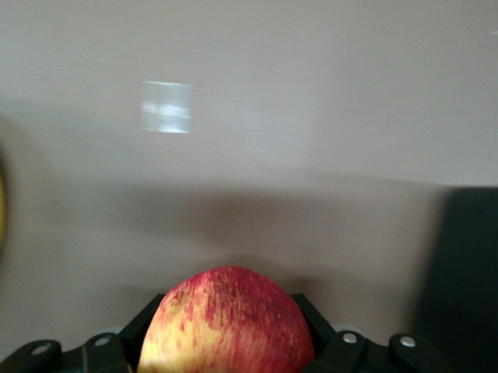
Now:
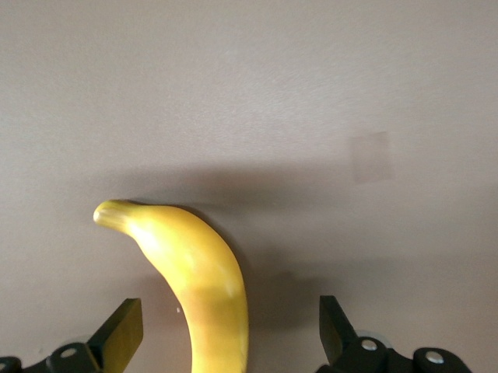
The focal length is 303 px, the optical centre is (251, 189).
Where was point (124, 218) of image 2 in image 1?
out of view
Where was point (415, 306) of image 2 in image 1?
[181, 270]
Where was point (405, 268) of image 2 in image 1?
[178, 228]
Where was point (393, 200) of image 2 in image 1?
[179, 155]
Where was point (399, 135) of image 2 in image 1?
[197, 92]
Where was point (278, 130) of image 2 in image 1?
[79, 53]
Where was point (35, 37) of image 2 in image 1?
out of view
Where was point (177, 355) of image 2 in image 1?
out of view
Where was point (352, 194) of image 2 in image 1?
[140, 138]
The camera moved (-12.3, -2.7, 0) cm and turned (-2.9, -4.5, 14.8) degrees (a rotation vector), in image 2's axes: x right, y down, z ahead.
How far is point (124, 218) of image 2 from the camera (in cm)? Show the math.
Match in image 1: out of view, so can't triangulate
Depth by eye ≈ 17.0 cm
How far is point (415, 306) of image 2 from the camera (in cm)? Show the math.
Match in image 1: (181, 270)
Lens distortion: small
Without the rotation = (181, 270) rotated by (2.9, 4.5, -14.8) degrees = (227, 265)
Shift in x = 227 - 415 = -188 px
Pixels from centre = 227 - 251 = -24 px
Depth = (focal length · move right - pixels from centre · move ahead) / shift = (303 · (-12.3) - (-24) · 0) / (-188) = (-3726.9 - 0) / (-188) = -3726.9 / (-188) = 19.8 cm
